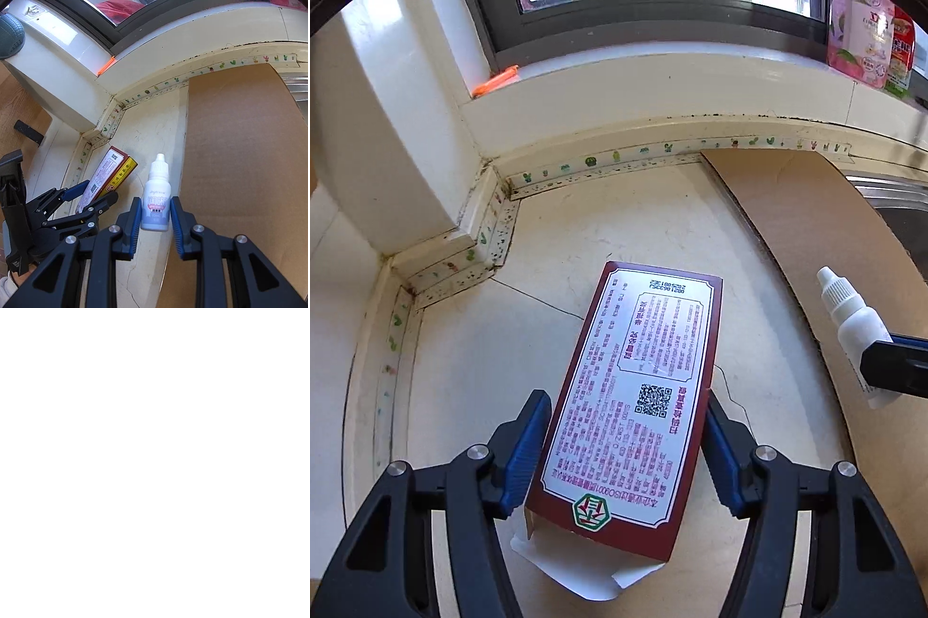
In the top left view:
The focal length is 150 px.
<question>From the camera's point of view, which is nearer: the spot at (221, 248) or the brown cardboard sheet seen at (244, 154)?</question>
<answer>the spot at (221, 248)</answer>
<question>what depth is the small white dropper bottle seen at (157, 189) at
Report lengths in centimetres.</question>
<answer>approximately 11.6 centimetres</answer>
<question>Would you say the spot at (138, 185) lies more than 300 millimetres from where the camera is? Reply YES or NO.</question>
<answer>NO</answer>
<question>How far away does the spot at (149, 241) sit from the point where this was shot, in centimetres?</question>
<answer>approximately 15.5 centimetres</answer>
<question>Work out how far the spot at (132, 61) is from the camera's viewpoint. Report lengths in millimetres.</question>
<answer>approximately 259 millimetres</answer>
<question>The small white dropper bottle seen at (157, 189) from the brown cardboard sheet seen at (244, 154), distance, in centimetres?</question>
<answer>approximately 9.8 centimetres</answer>
